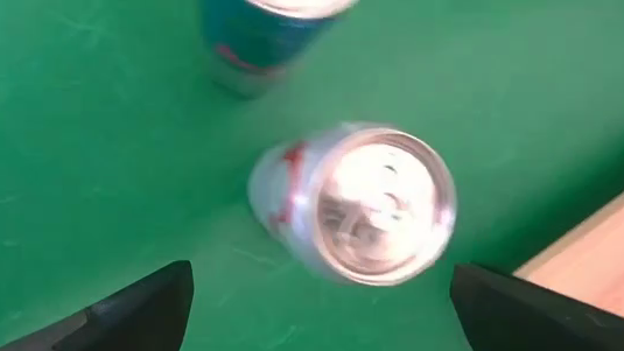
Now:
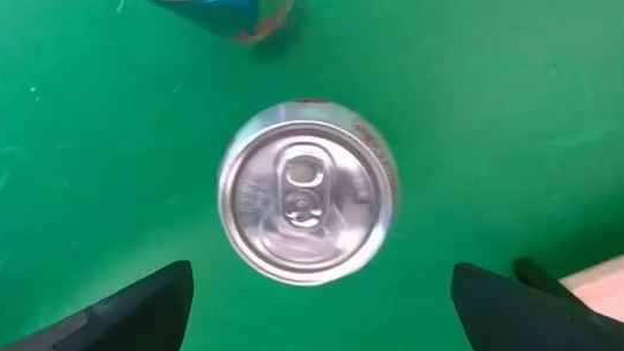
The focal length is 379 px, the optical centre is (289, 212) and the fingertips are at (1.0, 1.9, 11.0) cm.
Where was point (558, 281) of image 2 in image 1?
[512, 274]
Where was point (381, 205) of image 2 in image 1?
[446, 206]
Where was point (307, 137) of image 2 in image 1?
[381, 145]
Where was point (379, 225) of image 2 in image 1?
[444, 224]
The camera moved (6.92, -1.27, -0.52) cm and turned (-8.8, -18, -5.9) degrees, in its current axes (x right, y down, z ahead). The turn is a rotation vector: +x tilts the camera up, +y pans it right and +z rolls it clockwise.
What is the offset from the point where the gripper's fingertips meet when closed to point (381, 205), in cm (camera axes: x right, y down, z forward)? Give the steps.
Match in image 1: (446, 206)
Lens distortion: small
Corrected for the turn = (446, 206) rotated by (8.8, 18, 5.9) degrees = (619, 166)
Shift in x = 619 − 381 = 238 px
Pixels from centre = 619 − 289 = 330 px
Depth = (focal length × move right − pixels from centre × move ahead) / shift = (379 × 6.92 − 330 × (-0.52)) / 238 = (2622.68 − (-171.6)) / 238 = 2794.28 / 238 = 11.7 cm
Right of the camera = (x − centre x) × depth / focal length = (381 − 289) × 11.7 / 379 = 2.8 cm
Down from the camera = (y − centre y) × depth / focal length = (205 − 212) × 11.7 / 379 = -0.2 cm
From the fingertips = (right, down, depth) − fingertips = (2.8, -0.2, 11.7) − (1.0, 1.9, 11.0) = (1.8, -2.1, 0.7) cm
Between the fingers? maybe
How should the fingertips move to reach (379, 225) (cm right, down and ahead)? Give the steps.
Match in image 1: (444, 224)
Lens distortion: small
Corrected for the turn = (444, 224) rotated by (8.8, 18, 5.9) degrees = (611, 188)
Shift in x = 611 − 379 = 232 px
Pixels from centre = 611 − 289 = 322 px
Depth = (focal length × move right − pixels from centre × move ahead) / shift = (379 × 6.92 − 322 × (-0.52)) / 232 = (2622.68 − (-167.44)) / 232 = 2790.12 / 232 = 12.0 cm
Right of the camera = (x − centre x) × depth / focal length = (379 − 289) × 12.0 / 379 = 2.8 cm
Down from the camera = (y − centre y) × depth / focal length = (225 − 212) × 12.0 / 379 = 0.4 cm
From the fingertips = (right, down, depth) − fingertips = (2.8, 0.4, 12.0) − (1.0, 1.9, 11.0) = (1.8, -1.5, 1.0) cm
Between the fingers? maybe
